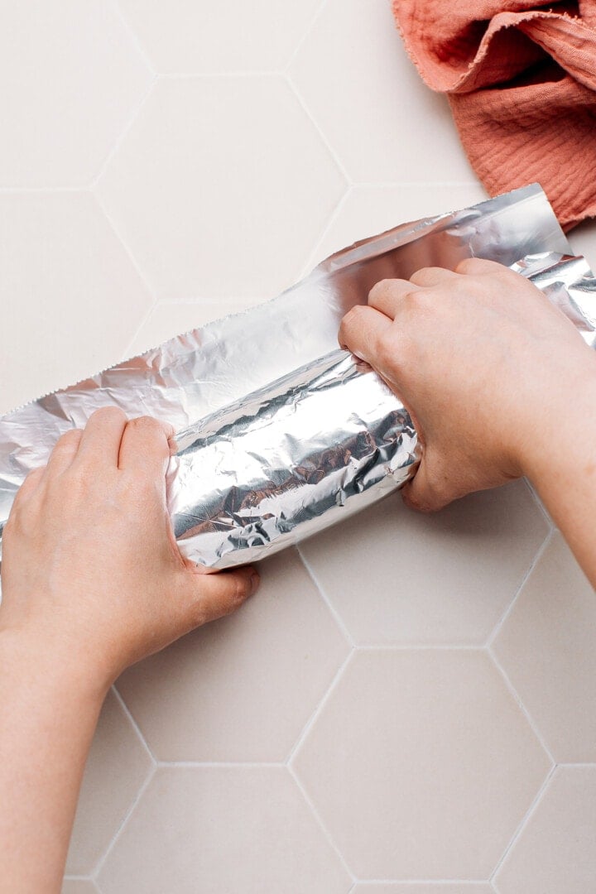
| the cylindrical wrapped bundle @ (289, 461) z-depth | 65 centimeters |
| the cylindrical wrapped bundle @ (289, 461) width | 9 centimeters |
